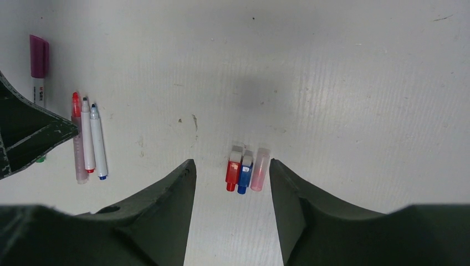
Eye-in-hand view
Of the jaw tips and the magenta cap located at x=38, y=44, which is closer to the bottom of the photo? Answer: The jaw tips.
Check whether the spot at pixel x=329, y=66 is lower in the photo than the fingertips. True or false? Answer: False.
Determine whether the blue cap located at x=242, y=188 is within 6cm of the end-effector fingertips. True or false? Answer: false
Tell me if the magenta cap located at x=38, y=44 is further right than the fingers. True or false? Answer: false
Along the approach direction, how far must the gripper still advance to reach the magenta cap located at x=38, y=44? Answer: 0.143m forward.
